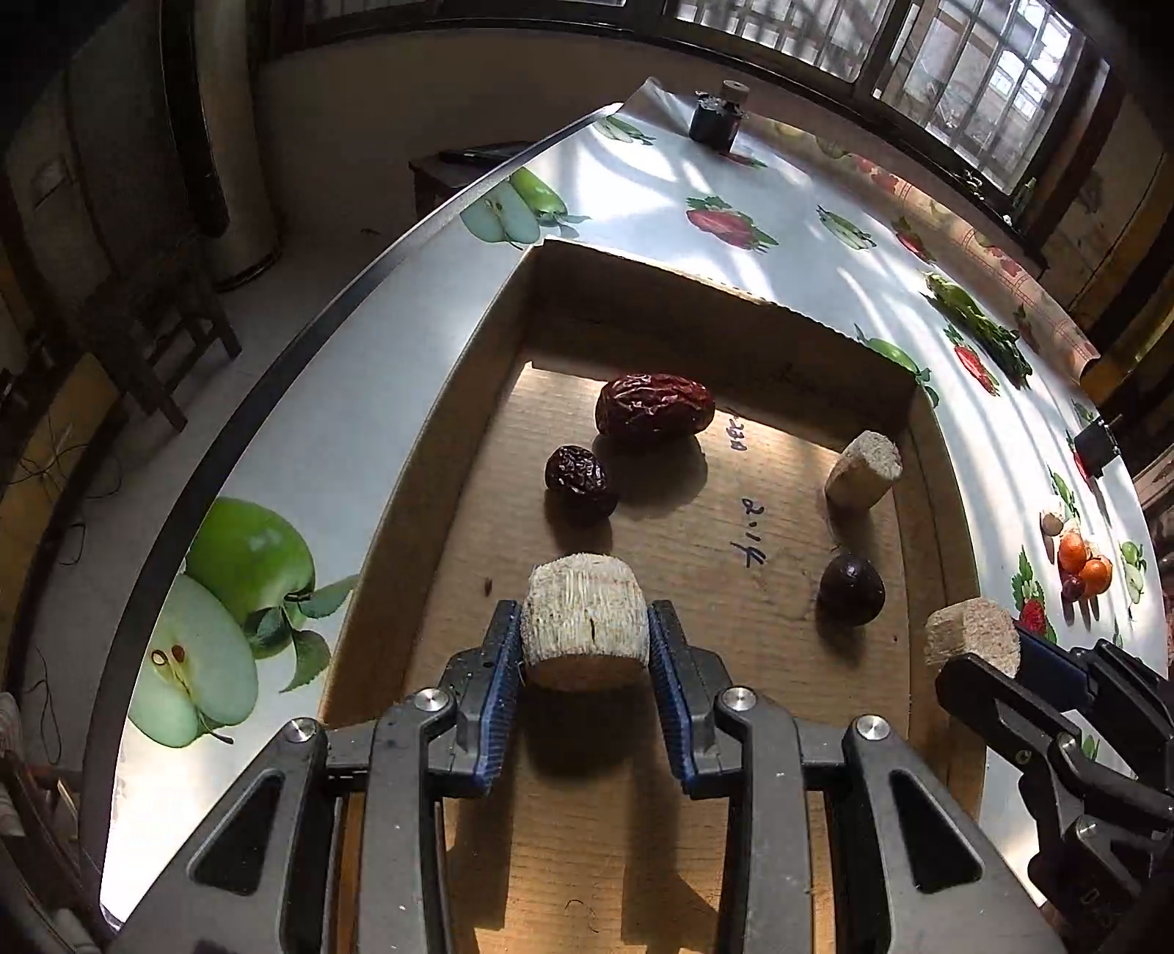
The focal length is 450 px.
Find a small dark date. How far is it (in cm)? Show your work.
Pixel: (580, 474)
Edges: (561, 446), (594, 521)
Span in pixels = √((594 - 561)² + (521 - 446)²) = 82 px
Actual span ≈ 2.7 cm
Depth = focal length · actual span / span in pixels = 450 · 2.7 / 82 = 14.8 cm
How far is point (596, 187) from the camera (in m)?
0.276
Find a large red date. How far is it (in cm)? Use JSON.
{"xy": [654, 406], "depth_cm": 14.8}
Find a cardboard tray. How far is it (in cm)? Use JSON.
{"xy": [947, 507], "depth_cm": 15.1}
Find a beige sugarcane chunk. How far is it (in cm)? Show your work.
Pixel: (585, 621)
Edges: (521, 625), (647, 619)
Span in pixels = √((647 - 521)² + (625 - 619)²) = 126 px
Actual span ≈ 3.1 cm
Depth = focal length · actual span / span in pixels = 450 · 3.1 / 126 = 11.1 cm
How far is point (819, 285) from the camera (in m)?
0.272
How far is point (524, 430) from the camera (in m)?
0.165
